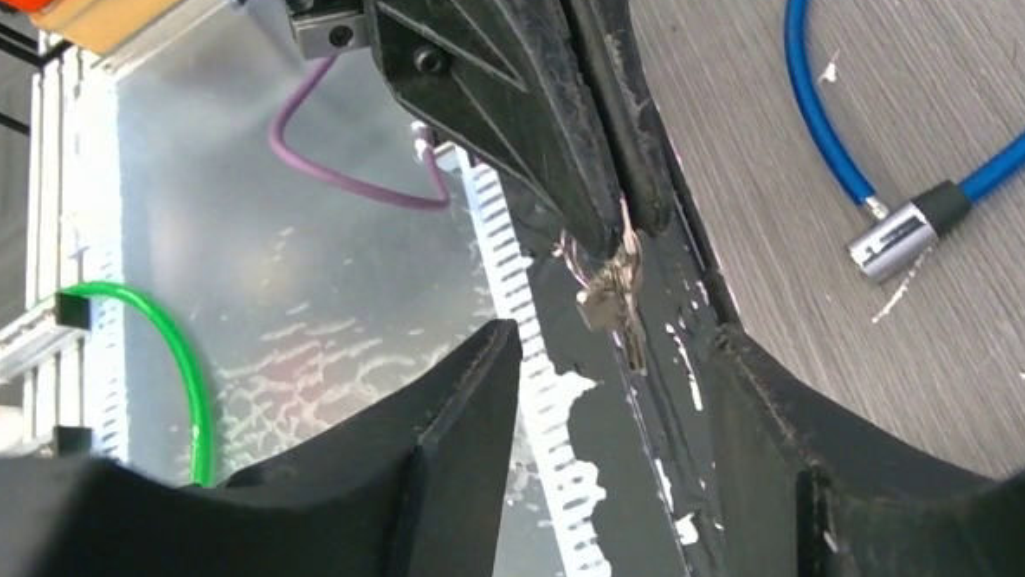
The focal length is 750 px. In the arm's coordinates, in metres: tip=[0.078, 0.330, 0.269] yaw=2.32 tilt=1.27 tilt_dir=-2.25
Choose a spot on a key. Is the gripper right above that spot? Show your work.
Key: pixel (608, 293)
Going straight down, the gripper lands at: (820, 451)
Gap right in the picture ≈ -0.003 m
Gap up in the picture ≈ 0.011 m
Picture right, in the arm's axes = (cos(yaw), sin(yaw)) = (cos(2.32), sin(2.32)) = (-0.681, 0.732)
Picture up, in the arm's axes = (-sin(yaw), cos(yaw)) = (-0.732, -0.681)
Move = gap right * picture right + gap up * picture up = -0.003 * (-0.681, 0.732) + 0.011 * (-0.732, -0.681) = (-0.006, -0.010) m
New position = tip + move = (0.078, 0.330) + (-0.006, -0.010) = (0.072, 0.320) m
Distance to move = sqrt((-0.006)^2 + (-0.010)^2) = 0.012 m
Lined up (within 0.02 m)? 0.012 < 0.02, so yes
